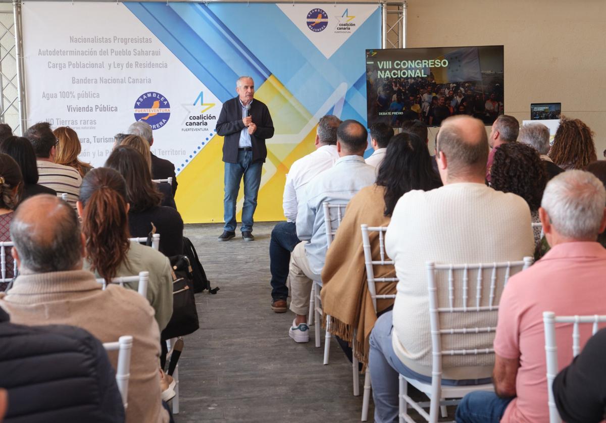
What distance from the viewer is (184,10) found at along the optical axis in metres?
7.39

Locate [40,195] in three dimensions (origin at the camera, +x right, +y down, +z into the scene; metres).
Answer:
(-0.66, -0.04, 1.66)

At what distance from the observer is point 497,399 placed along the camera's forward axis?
1883 millimetres

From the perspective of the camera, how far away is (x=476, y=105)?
7160mm

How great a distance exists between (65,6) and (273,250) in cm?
437

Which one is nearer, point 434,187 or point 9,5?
point 434,187

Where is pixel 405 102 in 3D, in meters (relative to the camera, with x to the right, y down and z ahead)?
(1.11, -1.17, 7.17)

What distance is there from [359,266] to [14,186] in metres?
1.53

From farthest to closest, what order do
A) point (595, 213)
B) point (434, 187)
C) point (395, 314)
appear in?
point (434, 187) → point (395, 314) → point (595, 213)

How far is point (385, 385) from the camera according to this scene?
2.53 m

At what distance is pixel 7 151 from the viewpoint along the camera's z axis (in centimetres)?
343

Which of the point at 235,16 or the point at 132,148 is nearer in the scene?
the point at 132,148

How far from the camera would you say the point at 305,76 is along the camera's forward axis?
7.61m

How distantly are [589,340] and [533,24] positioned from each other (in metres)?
7.72

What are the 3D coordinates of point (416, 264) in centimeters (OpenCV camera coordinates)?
(37, 17, 215)

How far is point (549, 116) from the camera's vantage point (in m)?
8.15

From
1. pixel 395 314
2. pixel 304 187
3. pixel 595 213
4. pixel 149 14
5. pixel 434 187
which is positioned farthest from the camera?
pixel 149 14

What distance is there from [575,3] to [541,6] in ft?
1.47

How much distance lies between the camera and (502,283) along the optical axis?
209cm

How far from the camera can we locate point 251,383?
3299 millimetres

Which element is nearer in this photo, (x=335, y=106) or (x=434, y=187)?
(x=434, y=187)

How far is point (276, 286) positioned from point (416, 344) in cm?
247

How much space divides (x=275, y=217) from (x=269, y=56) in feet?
6.10
